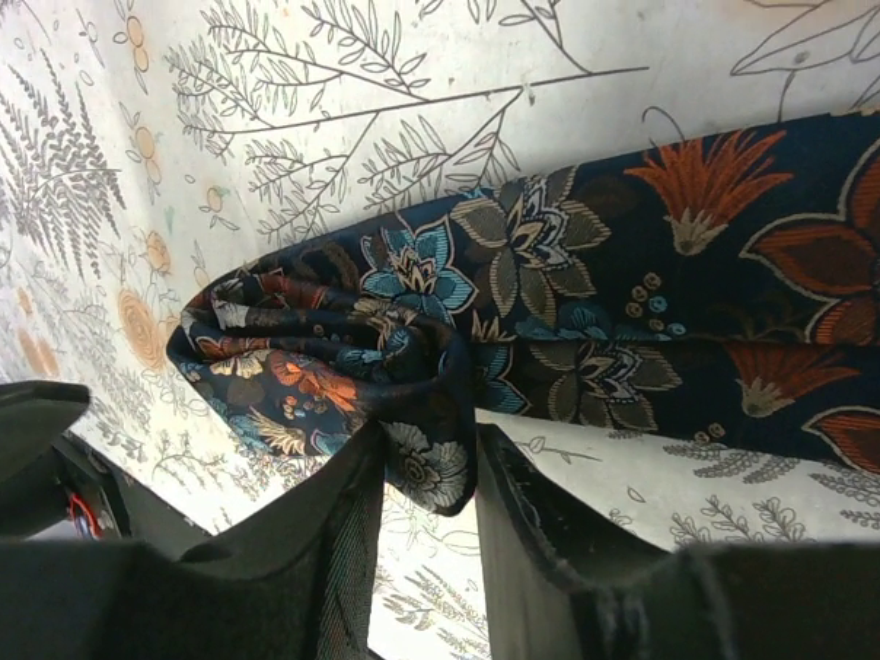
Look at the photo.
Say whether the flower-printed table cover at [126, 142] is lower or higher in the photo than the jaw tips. higher
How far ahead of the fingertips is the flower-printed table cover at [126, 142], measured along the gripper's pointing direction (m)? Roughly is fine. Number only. 0.13
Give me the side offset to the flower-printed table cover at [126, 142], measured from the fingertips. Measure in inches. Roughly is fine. left 4
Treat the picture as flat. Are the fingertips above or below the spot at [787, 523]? above
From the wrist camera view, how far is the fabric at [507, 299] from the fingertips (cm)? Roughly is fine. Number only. 4
